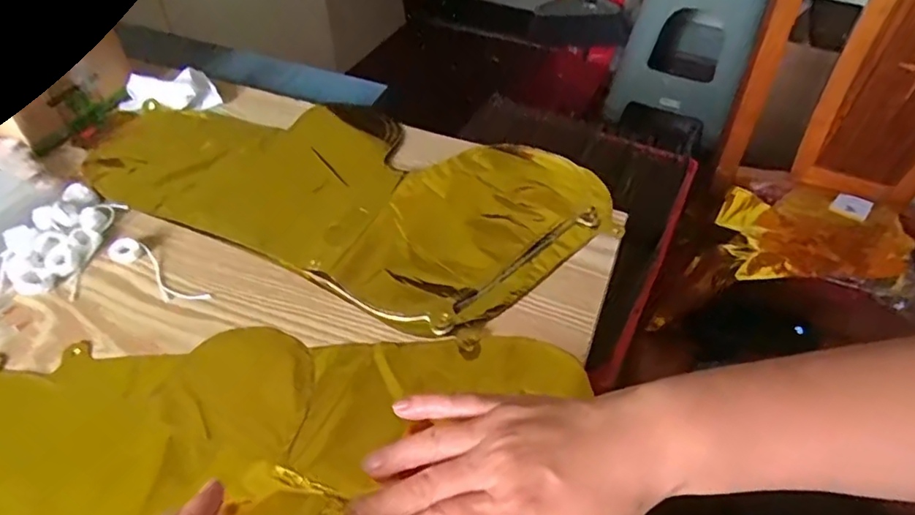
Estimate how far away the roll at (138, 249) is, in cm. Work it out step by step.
Edge pixels: (116, 239), (196, 300)
Actual size: about 7.3 cm
Size in the image = sqrt((196 - 116)^2 + (300 - 239)^2) = 101 px
Focal length: about 570 px
Depth = focal length * actual size / size in the image = 570 * 7.3 / 101 = 41.2 cm
